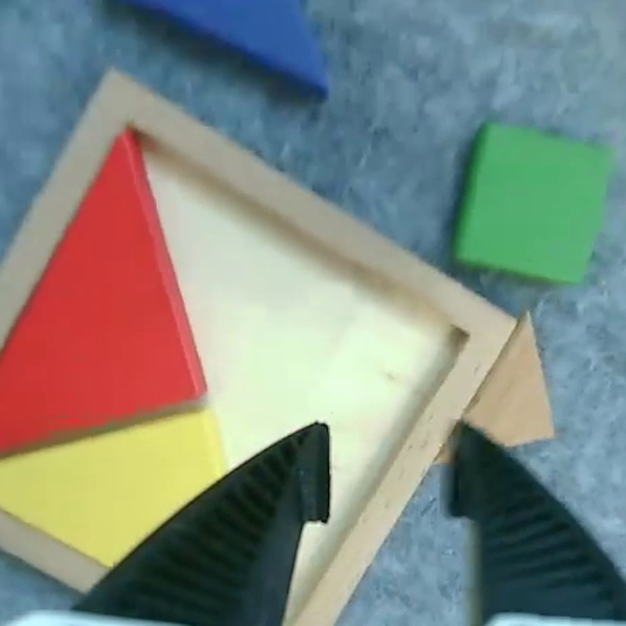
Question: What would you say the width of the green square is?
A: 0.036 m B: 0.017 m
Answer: A

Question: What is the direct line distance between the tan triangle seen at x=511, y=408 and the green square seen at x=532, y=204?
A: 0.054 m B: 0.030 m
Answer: A

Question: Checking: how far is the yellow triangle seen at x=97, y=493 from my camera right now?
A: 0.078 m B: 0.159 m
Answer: B

